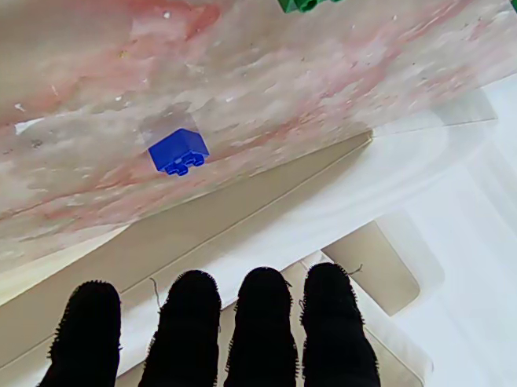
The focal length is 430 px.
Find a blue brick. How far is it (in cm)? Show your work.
Position in the image: (178, 154)
Endpoints: (155, 167), (203, 139)
Size in the image = sqrt((203 - 155)^2 + (167 - 139)^2) = 56 px
Actual size ≈ 4.1 cm
Distance from the camera = focal length * actual size / size in the image = 430 * 4.1 / 56 = 31.5 cm
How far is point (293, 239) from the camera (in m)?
0.551
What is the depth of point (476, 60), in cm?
50.6
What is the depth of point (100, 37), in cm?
17.8
